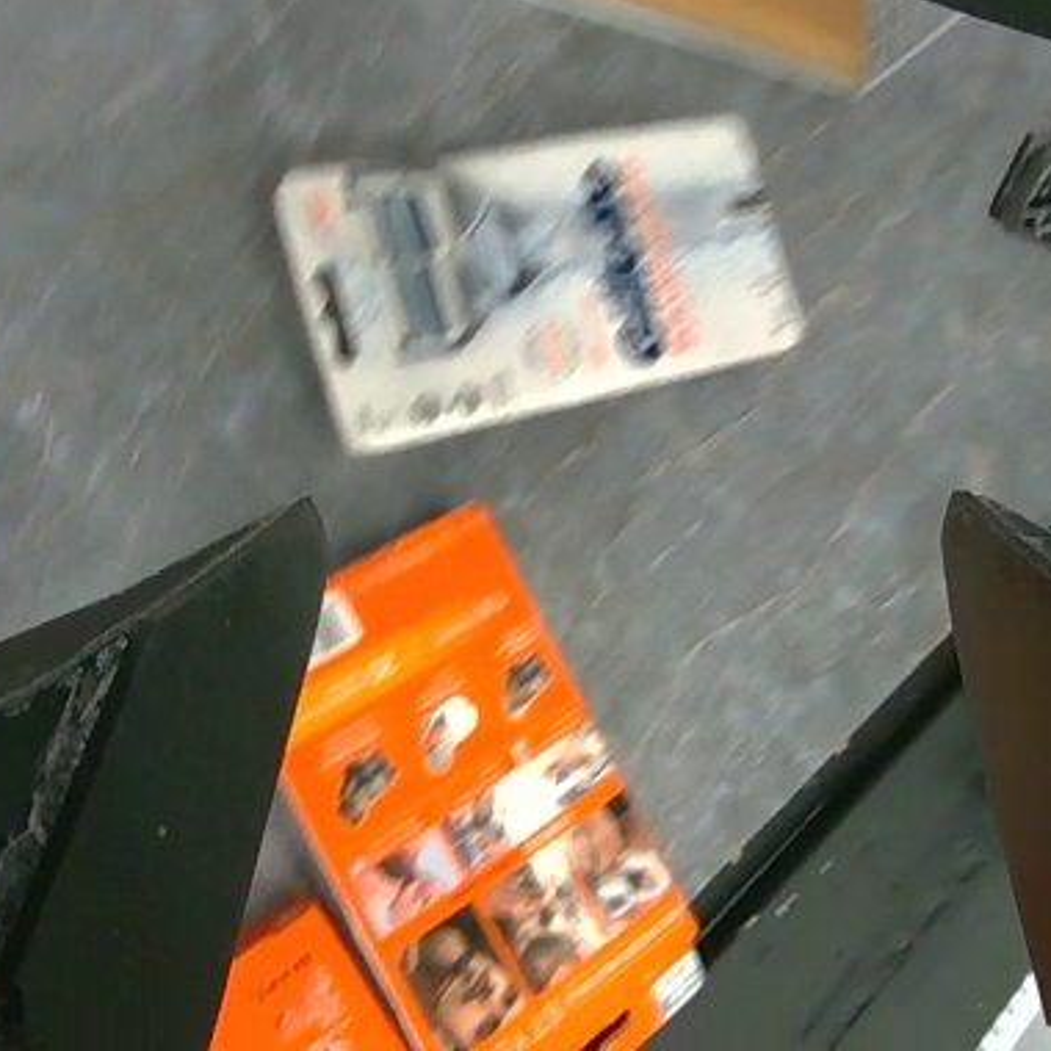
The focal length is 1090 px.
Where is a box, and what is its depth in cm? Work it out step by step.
Location: (477, 831)
Edge pixels: (332, 887), (606, 749)
Apparent span = sqrt((606 - 332)^2 + (887 - 749)^2) = 307 px
True span ≈ 10.1 cm
Depth = focal length * true span / apparent span = 1090 * 10.1 / 307 = 35.9 cm
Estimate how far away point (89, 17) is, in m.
0.387
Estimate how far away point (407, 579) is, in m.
0.369
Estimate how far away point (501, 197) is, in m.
0.420
